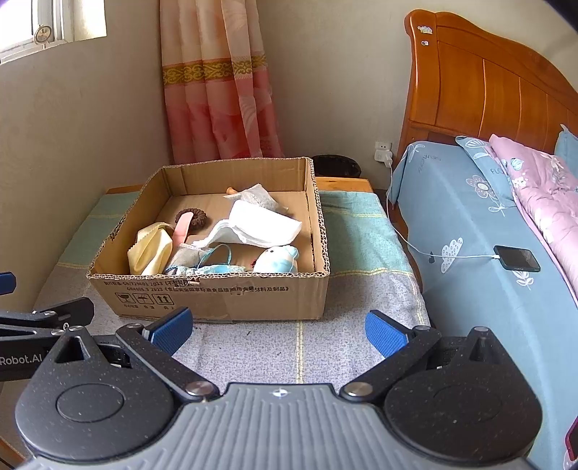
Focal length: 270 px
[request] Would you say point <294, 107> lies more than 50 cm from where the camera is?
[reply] yes
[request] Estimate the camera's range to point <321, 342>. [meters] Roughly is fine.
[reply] Around 0.27 m.
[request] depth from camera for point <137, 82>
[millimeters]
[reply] 550 mm.
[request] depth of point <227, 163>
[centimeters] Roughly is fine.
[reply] Point <227, 163> sits about 41 cm away.
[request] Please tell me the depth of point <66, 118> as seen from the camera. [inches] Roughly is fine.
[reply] Somewhere near 13 in.
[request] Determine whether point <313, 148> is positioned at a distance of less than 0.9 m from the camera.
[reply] no
